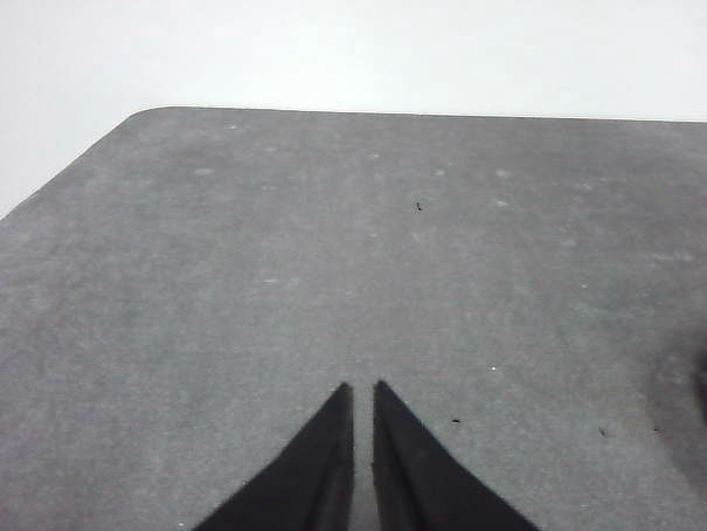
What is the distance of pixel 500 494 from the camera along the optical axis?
9.21 inches

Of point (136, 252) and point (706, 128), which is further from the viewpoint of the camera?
point (706, 128)

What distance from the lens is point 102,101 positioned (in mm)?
717

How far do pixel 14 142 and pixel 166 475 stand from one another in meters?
0.688

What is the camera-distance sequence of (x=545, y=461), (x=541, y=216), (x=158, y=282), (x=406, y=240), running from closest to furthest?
(x=545, y=461) < (x=158, y=282) < (x=406, y=240) < (x=541, y=216)

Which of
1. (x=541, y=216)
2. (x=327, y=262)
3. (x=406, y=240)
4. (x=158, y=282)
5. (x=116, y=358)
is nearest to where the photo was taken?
(x=116, y=358)

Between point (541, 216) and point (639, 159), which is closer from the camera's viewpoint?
point (541, 216)

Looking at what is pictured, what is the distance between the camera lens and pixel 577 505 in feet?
0.754

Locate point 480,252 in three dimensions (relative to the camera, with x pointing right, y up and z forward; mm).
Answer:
(100, 11, 413)

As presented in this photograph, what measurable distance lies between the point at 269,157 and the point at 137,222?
178 mm

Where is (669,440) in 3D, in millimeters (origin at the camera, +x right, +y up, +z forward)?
(156, -87, 260)

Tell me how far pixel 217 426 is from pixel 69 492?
6.7 centimetres

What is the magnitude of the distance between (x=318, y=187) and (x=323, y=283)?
16.6 cm

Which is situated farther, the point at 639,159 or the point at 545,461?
the point at 639,159

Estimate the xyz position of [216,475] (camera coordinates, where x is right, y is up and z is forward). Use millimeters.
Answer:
(-62, -95, 242)

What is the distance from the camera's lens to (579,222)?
18.08 inches

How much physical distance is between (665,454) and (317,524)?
0.240 meters

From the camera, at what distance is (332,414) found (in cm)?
10.4

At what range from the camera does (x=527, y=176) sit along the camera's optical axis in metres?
0.545

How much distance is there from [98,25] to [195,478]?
629 millimetres

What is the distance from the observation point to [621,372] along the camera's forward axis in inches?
11.85

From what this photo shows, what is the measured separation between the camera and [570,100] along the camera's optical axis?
0.707 meters

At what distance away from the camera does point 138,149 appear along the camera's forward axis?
23.34 inches
